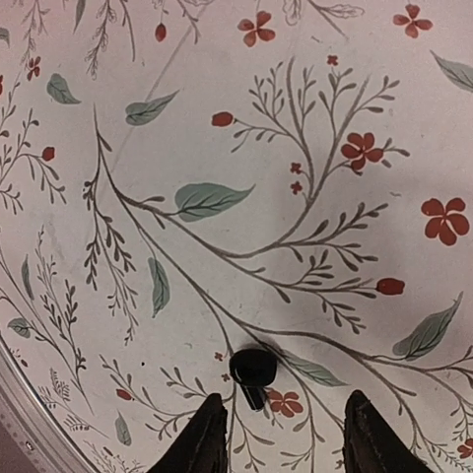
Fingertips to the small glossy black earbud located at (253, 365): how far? 32 mm
